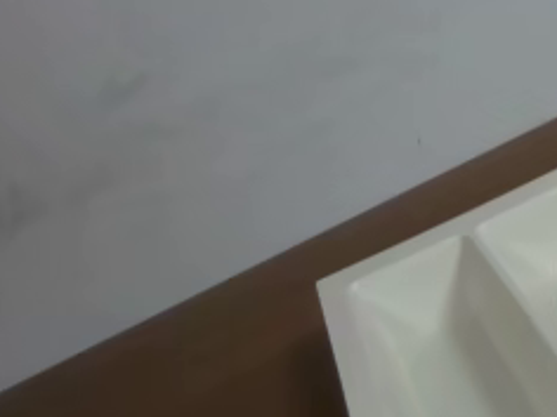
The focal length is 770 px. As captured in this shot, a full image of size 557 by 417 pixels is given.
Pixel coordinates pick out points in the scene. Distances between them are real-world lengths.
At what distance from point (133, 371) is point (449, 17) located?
14.11 inches

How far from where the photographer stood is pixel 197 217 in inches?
24.63

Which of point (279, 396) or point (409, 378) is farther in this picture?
point (279, 396)

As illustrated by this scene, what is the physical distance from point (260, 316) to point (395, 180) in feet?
0.540

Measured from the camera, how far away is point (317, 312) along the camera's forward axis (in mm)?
523

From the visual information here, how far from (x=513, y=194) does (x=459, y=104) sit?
0.200 metres

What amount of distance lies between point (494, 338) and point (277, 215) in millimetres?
265

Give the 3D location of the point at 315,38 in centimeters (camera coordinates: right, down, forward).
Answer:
(3.0, -12.6, 59.4)

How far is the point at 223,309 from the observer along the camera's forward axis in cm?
59.6

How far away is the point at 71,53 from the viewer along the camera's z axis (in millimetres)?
585

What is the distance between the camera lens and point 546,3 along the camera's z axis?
0.597m

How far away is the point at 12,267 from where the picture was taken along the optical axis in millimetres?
626

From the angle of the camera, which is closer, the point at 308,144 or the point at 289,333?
the point at 289,333

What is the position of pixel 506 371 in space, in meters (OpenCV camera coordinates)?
(0.117, 0.084, 0.377)

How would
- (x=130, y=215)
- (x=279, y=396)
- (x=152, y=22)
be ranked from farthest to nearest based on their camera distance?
1. (x=130, y=215)
2. (x=152, y=22)
3. (x=279, y=396)

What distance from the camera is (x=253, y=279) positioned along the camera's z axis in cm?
61.7

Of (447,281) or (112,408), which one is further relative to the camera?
(112,408)

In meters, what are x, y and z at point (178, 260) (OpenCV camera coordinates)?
(-0.078, 0.043, 0.635)

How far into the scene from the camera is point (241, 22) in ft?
1.923

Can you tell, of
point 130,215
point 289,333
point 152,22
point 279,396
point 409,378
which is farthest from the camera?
point 130,215

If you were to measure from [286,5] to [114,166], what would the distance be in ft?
0.576

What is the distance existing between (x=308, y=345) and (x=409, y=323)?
0.084 metres

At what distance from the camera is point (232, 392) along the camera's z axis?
48.5 cm
